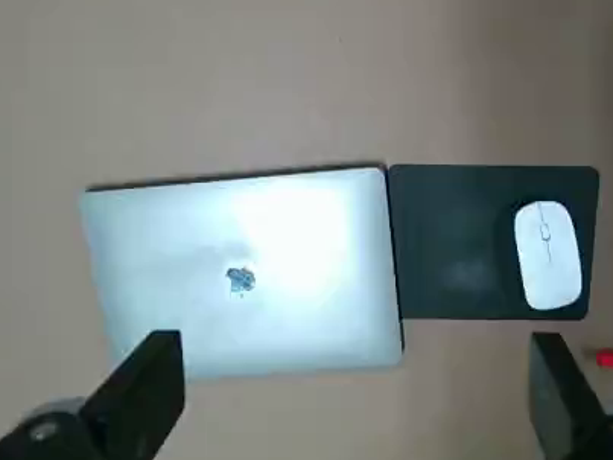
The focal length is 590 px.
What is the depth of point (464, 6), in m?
0.551
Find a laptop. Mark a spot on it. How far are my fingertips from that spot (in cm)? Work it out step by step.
Where the fingertips would meet: at (360, 340), depth: about 15.6 cm
Laptop: at (269, 268), depth: about 59.6 cm
Ahead = object depth - fingertip depth = 59.6 - 15.6 = 44.0 cm
Right of the fingertips: about -11.5 cm
Down from the fingertips: about 7.1 cm
Total distance = sqrt(ahead^2 + right^2 + down^2) = sqrt(44.0^2 + (-11.5)^2 + 7.1^2) = 46.0 cm
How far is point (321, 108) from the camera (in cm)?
57.2
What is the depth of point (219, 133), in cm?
57.8
